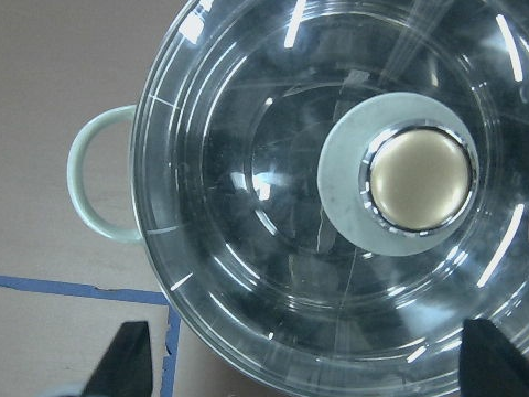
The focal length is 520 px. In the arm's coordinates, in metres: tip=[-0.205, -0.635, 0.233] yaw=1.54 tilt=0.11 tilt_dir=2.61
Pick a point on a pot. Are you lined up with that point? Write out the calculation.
Pot: pixel (371, 135)
Going straight down, the gripper lands at: (275, 235)
Error right in the image: about 0.034 m
Error up in the image: about 0.062 m
Image right, in the arm's axes = (cos(yaw), sin(yaw)) = (cos(1.54), sin(1.54)) = (0.031, 1.000)
Image up, in the arm's axes = (-sin(yaw), cos(yaw)) = (-1.000, 0.031)
Move = error right * image right + error up * image up = 0.034 * (0.031, 1.000) + 0.062 * (-1.000, 0.031) = (-0.061, 0.036) m
New position = tip + move = (-0.205, -0.635) + (-0.061, 0.036) = (-0.266, -0.599) m
Distance to move = sqrt((-0.061)^2 + 0.036^2) = 0.071 m
Lined up (within 0.02 m)? 0.071 >= 0.02, so no
